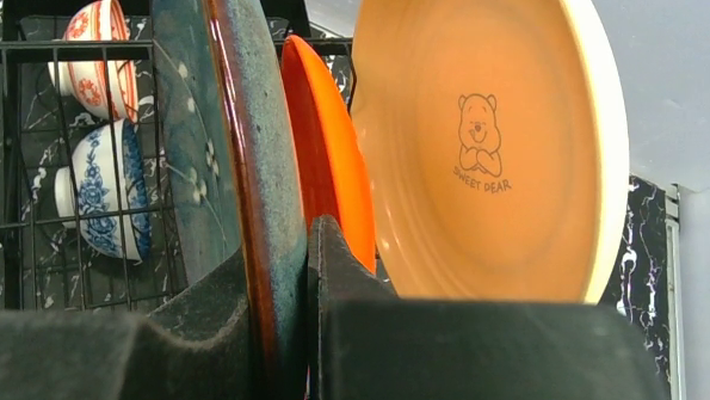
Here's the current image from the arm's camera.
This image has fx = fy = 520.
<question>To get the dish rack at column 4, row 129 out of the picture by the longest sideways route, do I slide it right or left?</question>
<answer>Right</answer>
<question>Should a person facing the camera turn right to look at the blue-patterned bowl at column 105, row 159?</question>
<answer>Yes</answer>
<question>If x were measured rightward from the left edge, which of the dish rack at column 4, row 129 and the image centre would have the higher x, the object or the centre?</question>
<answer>The centre</answer>
